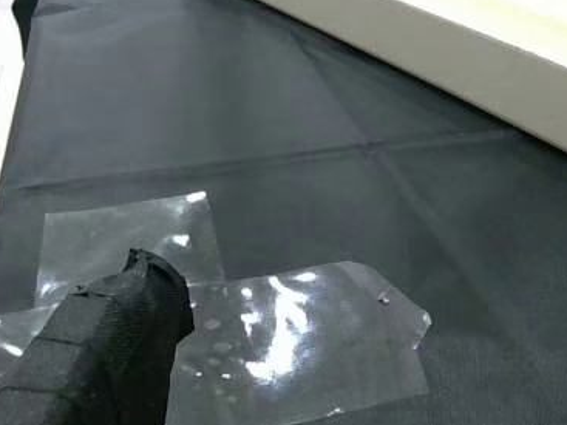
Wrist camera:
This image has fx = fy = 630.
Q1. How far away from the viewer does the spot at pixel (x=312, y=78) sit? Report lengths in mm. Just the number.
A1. 326

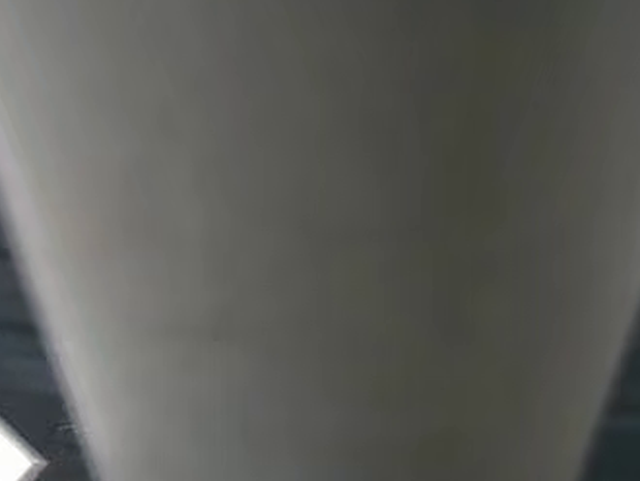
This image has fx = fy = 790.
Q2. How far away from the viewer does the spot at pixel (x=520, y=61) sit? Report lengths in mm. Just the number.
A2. 45

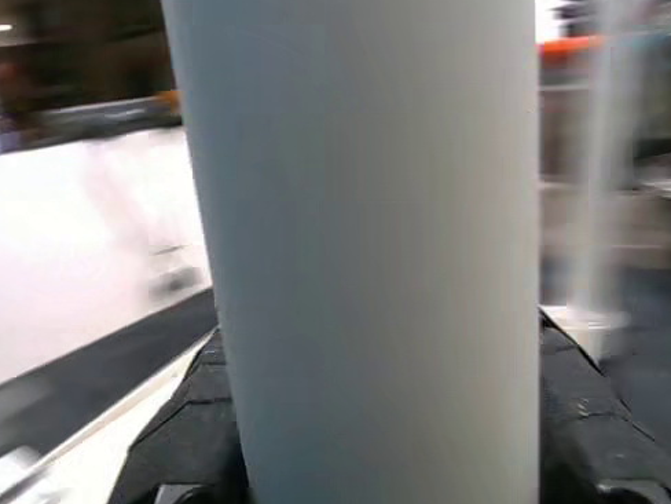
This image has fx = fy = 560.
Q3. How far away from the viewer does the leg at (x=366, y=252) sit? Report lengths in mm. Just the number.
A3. 55

